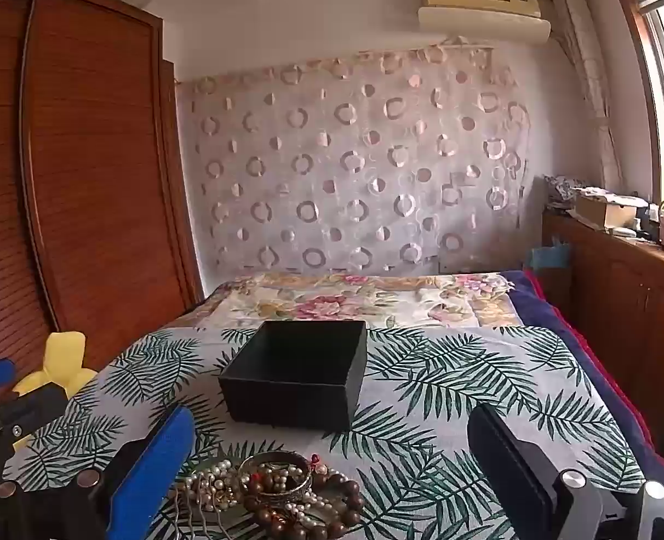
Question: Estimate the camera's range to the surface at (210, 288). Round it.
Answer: It's roughly 98 inches from the lens.

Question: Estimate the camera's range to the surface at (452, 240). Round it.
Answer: It's roughly 83 inches from the lens.

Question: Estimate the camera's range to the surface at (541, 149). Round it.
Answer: It's roughly 72 inches from the lens.

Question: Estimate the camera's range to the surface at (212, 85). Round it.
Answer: It's roughly 82 inches from the lens.

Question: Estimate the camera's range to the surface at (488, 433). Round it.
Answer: It's roughly 3 inches from the lens.

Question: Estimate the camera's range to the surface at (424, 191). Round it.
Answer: It's roughly 82 inches from the lens.

